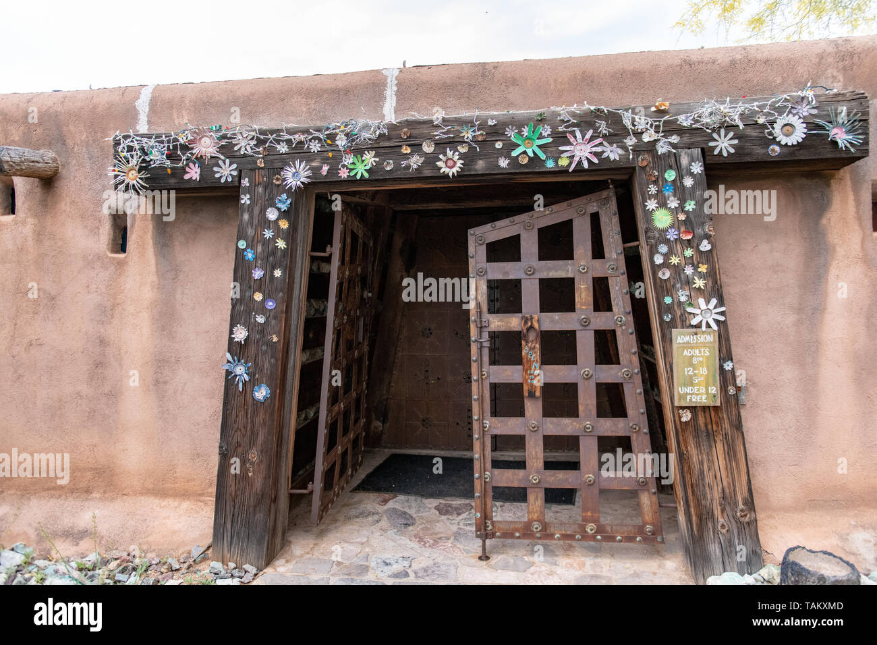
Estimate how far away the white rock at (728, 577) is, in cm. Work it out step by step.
Opposite edges: (706, 580), (745, 580)
Actual span: about 22.3 cm
Span in the image = 745 - 706 = 39 px
Focal length: about 520 px
Depth = focal length * actual span / span in the image = 520 * 22.3 / 39 = 297.3 cm
